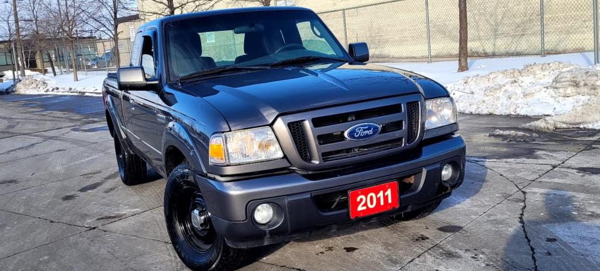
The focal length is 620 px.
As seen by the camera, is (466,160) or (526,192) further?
(466,160)

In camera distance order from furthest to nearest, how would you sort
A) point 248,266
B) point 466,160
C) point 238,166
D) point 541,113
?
point 541,113 > point 466,160 > point 248,266 > point 238,166

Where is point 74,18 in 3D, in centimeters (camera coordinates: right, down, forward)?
(-1180, -612, 3304)

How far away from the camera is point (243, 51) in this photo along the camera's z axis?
4.99 meters

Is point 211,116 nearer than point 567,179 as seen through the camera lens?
Yes

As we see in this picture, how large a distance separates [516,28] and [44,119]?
15897 mm

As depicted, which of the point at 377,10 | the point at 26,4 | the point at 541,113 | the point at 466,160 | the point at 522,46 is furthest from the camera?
the point at 26,4

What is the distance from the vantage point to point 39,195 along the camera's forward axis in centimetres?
725

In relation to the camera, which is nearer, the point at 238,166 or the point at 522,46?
the point at 238,166

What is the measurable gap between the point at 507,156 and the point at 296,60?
3.29 metres

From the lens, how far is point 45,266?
15.2ft

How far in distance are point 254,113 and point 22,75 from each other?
40.6 m

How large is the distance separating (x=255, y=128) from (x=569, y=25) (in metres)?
19.9

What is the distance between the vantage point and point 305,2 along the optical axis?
97.2 ft

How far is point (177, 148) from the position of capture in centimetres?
420

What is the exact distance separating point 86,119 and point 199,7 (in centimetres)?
1562

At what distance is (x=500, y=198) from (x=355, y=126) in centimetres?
223

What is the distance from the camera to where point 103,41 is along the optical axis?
114 ft

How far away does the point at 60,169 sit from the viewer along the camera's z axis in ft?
28.9

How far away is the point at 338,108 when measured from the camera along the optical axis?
11.9 feet

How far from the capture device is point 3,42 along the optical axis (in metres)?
51.4

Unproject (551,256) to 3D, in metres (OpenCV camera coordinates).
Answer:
(1.60, 0.77, 3.85)

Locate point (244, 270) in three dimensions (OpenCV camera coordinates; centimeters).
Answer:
(-37, 90, 415)
